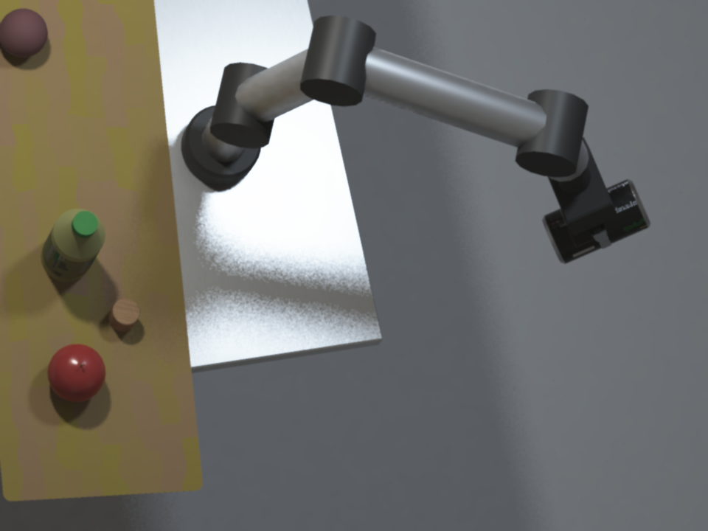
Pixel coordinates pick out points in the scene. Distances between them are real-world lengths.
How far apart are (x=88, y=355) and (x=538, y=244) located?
1.307m

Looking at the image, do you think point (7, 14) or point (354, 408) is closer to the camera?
point (7, 14)

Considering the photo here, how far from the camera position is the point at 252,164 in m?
3.999

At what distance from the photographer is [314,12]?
16.453 feet

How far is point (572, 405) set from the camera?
4932 millimetres

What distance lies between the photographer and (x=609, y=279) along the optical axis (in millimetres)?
5008

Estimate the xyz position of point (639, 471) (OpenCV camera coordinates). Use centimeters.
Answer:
(43.8, 31.6, 492.8)

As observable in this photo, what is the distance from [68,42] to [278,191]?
32.2cm

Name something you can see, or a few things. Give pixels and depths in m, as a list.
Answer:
- cylinder [124, 315]: 3.902 m
- can [614, 227]: 3.967 m

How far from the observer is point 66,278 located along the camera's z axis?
12.844ft

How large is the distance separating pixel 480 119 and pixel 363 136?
1249mm

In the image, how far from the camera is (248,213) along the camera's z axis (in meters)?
4.014

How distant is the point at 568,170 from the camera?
3.783 metres

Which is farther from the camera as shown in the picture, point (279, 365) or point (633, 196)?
point (279, 365)

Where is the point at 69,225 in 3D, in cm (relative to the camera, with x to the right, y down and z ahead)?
(-33.8, -4.8, 382.1)

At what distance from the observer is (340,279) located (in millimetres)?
4019

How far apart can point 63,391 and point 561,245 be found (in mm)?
643
